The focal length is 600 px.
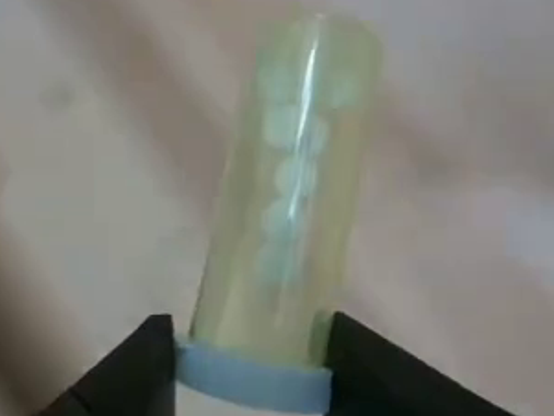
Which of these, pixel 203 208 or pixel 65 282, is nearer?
pixel 203 208

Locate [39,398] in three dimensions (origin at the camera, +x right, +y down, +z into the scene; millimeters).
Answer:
(-116, 93, 273)

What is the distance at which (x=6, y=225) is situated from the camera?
266mm

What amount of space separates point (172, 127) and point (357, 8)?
2.95 inches

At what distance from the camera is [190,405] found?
239 mm

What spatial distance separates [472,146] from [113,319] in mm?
159

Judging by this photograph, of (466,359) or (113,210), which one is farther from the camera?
(113,210)

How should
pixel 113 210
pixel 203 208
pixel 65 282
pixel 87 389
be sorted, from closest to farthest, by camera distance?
pixel 87 389 < pixel 203 208 < pixel 113 210 < pixel 65 282

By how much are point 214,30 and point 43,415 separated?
0.153m

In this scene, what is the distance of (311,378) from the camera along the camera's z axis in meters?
0.091

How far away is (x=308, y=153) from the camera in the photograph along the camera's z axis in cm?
9.9

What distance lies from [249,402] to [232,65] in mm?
130

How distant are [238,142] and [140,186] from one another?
0.419ft

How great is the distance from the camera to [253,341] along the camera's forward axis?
3.65 inches

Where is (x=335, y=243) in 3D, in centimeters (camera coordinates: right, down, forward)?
(0.9, 0.6, 10.1)

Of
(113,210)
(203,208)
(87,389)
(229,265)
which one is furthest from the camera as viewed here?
(113,210)

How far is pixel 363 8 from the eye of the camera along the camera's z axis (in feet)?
0.562

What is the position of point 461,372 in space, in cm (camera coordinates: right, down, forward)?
(5.4, 4.9, 18.4)

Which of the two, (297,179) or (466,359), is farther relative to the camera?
(466,359)

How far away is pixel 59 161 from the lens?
9.44 inches

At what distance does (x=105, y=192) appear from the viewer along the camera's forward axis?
23.2cm

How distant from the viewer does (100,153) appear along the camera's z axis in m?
0.228

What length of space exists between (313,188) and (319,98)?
0.015 metres
